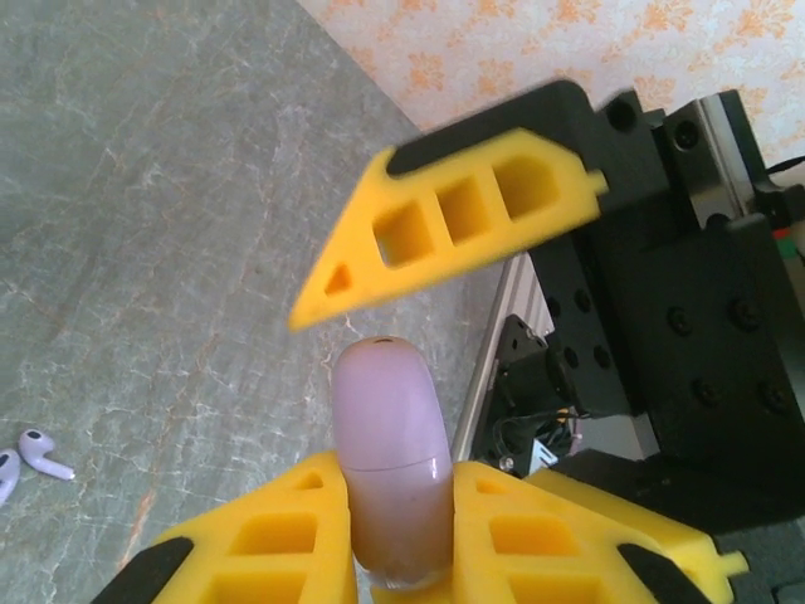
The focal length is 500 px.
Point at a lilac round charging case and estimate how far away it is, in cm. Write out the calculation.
Pixel: (390, 441)
Edge pixels: (343, 469), (449, 451)
Span in the image = sqrt((449 - 343)**2 + (469 - 451)**2) = 108 px
True span ~ 1.8 cm
Distance from the camera = focal length * true span / span in the image = 500 * 1.8 / 108 = 8.3 cm
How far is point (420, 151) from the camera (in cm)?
9.2
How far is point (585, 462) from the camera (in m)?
0.135
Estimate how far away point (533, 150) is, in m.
0.090
